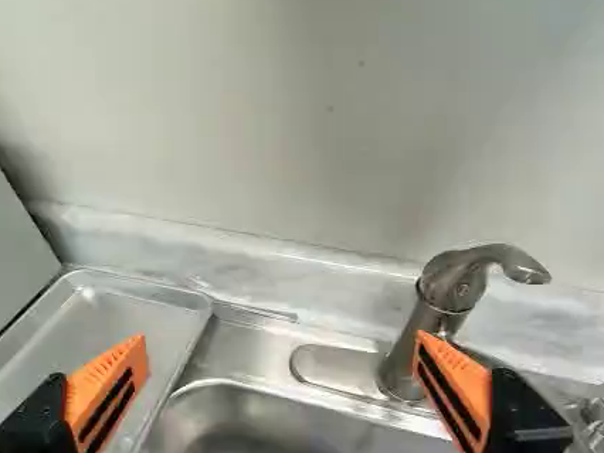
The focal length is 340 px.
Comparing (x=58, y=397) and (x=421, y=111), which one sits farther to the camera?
(x=421, y=111)

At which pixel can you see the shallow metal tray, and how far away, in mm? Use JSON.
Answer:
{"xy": [46, 343], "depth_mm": 386}

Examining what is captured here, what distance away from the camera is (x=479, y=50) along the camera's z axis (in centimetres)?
27.5

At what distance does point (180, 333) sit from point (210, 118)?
25.7 cm

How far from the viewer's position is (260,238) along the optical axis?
42.4 cm

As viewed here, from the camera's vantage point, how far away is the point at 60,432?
0.320 ft

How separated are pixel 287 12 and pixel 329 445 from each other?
0.44 metres

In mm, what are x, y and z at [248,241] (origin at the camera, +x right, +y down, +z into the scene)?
(-68, 20, 422)

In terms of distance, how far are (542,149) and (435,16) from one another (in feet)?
0.47

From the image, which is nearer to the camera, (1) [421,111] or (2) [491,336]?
(1) [421,111]

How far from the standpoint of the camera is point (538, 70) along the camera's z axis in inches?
10.82

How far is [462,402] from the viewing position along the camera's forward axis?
129mm

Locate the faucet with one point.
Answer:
(407, 337)

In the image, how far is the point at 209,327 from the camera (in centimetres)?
41.7

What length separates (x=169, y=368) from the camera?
1.199 ft

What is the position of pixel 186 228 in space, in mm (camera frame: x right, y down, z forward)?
(-152, 3, 433)

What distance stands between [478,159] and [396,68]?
0.11m

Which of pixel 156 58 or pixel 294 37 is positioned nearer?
pixel 294 37

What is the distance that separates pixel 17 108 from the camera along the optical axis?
1.242 feet
